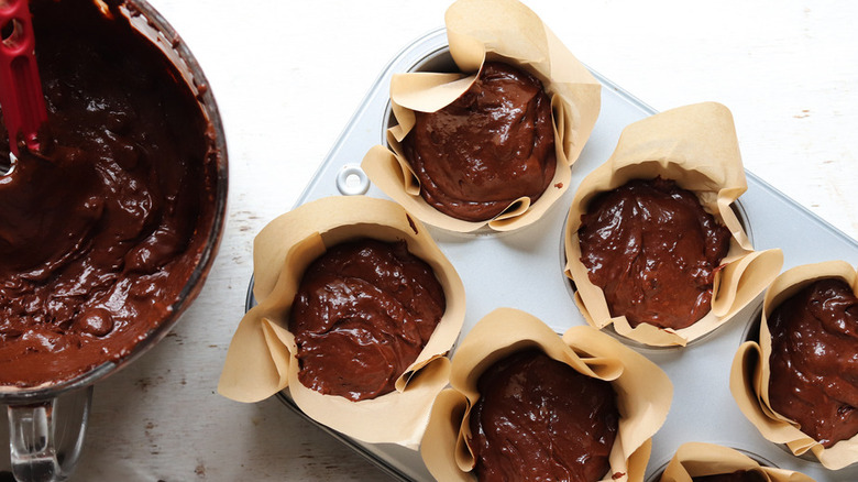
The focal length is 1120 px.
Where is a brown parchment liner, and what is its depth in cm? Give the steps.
Position in the image: (277, 346)
Edge pixels: (304, 205), (374, 440)
Size in the image = √((374 − 304)² + (440 − 205)²) = 245 px
True size ≈ 9.4 cm
Distance from the camera = focal length × true size / size in the image = 1120 × 9.4 / 245 = 43.0 cm
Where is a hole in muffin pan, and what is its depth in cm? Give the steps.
Position in the image: (611, 328)
Edge pixels: (573, 299), (751, 244)
Size in the image = √((751 − 573)² + (299 − 244)²) = 186 px
True size ≈ 7.4 cm
Distance from the camera = focal length × true size / size in the image = 1120 × 7.4 / 186 = 44.6 cm
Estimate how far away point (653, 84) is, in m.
0.477
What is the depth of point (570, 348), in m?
0.417
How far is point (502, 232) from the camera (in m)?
0.443
